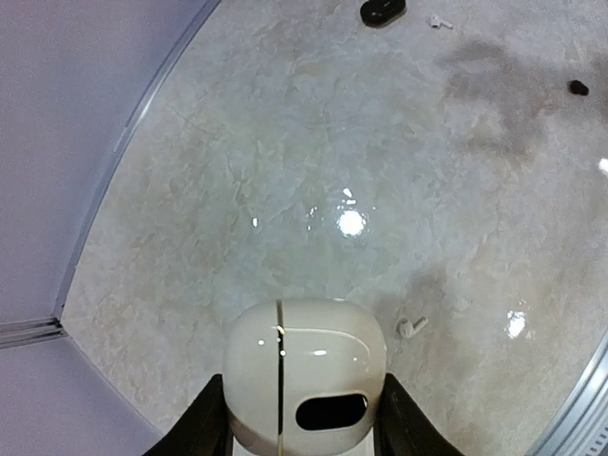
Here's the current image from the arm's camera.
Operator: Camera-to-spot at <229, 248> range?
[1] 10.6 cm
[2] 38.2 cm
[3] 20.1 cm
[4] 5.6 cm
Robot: 2
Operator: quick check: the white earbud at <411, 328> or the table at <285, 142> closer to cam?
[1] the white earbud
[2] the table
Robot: 1
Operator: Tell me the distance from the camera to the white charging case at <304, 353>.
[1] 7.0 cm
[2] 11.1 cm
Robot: 1
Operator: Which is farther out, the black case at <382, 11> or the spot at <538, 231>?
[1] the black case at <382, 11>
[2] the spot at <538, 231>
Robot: 1
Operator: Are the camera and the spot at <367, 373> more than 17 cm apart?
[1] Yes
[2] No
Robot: 2
